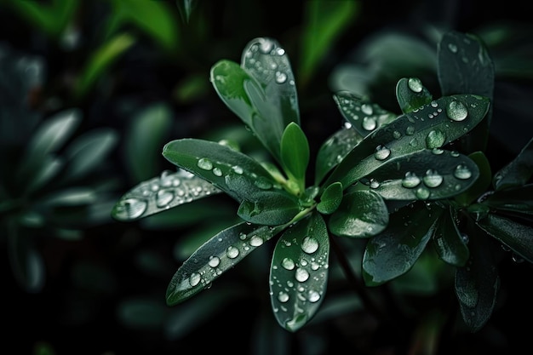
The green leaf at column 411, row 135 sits 20 cm from the camera.
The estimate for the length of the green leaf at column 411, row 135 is 4 cm.
